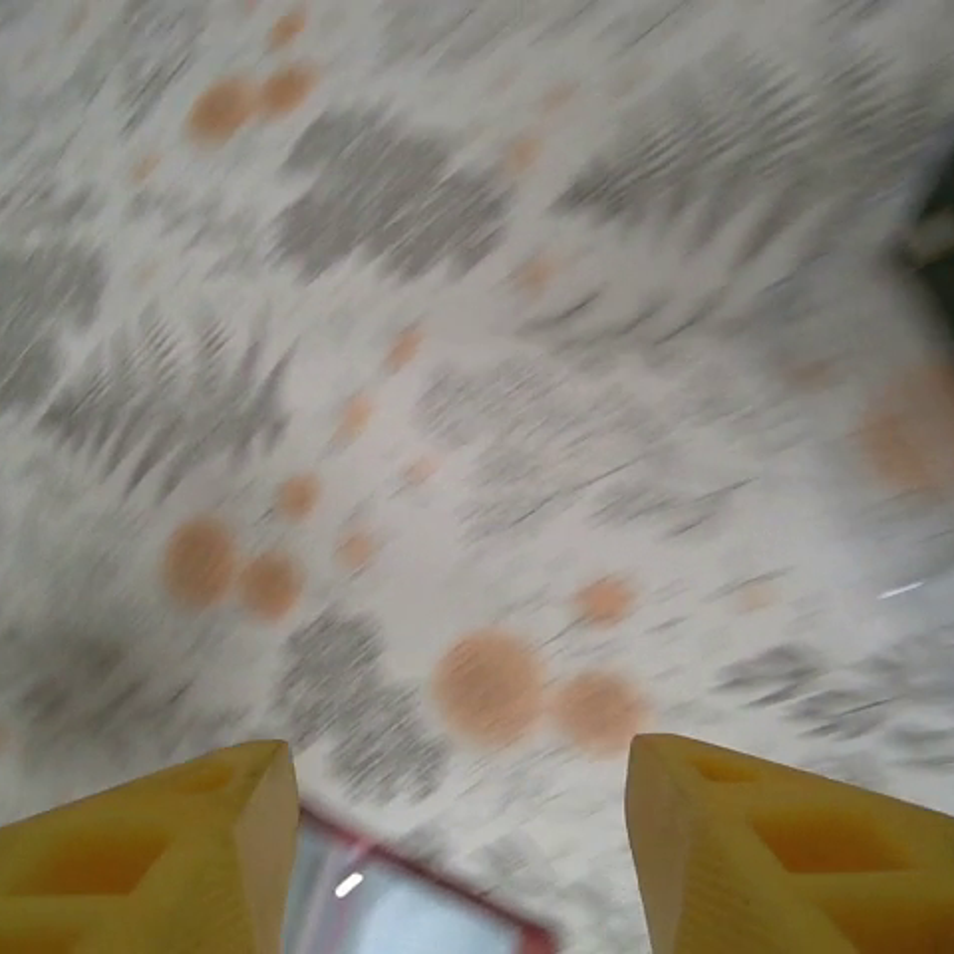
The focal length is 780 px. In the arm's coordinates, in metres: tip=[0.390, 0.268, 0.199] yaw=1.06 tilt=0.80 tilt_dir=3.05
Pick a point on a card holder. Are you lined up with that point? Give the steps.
Card holder: at (428, 919)
Going straight down, the gripper lands at: (678, 721)
Gap right in the picture: about -0.092 m
Gap up in the picture: about -0.067 m
Picture right, in the arm's axes = (cos(yaw), sin(yaw)) = (cos(1.06), sin(1.06)) = (0.489, 0.872)
Picture up, in the arm's axes = (-sin(yaw), cos(yaw)) = (-0.872, 0.489)
Move = gap right * picture right + gap up * picture up = -0.092 * (0.489, 0.872) + (-0.067) * (-0.872, 0.489) = (0.013, -0.113) m
Target = tip + move = (0.390, 0.268) + (0.013, -0.113) = (0.403, 0.155) m
Length of the move = sqrt(0.013^2 + (-0.113)^2) = 0.114 m
Lined up (within 0.02 m)? 0.114 >= 0.02, so no
